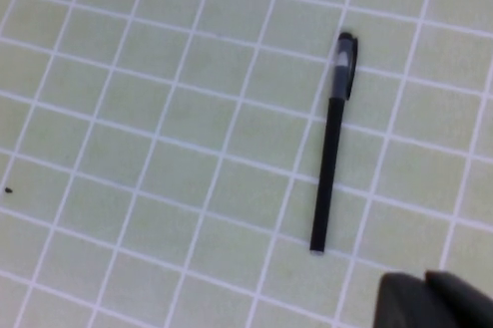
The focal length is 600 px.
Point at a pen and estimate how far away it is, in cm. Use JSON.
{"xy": [346, 51], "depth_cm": 39.4}
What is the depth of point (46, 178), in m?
0.417
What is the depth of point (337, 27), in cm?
40.3
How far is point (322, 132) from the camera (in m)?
0.386
